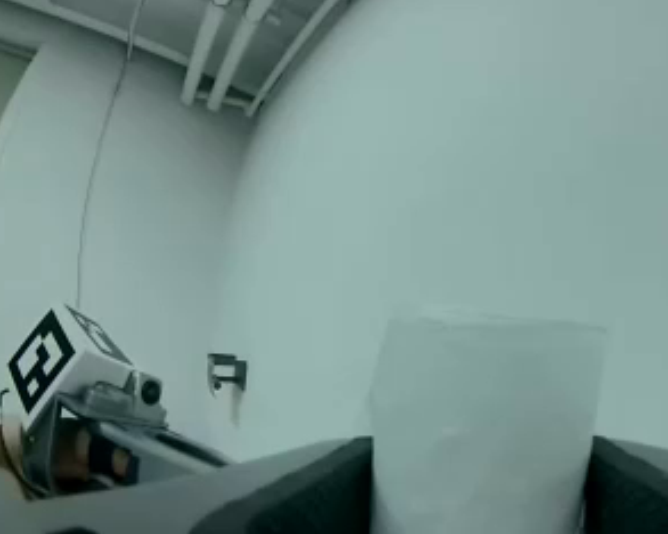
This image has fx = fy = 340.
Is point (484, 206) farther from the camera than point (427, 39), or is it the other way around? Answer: Point (427, 39), I'd say.
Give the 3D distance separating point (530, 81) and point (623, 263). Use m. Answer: Looks like 0.285 meters.
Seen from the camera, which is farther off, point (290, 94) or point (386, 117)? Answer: I'd go with point (290, 94).
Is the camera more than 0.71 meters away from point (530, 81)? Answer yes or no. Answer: no
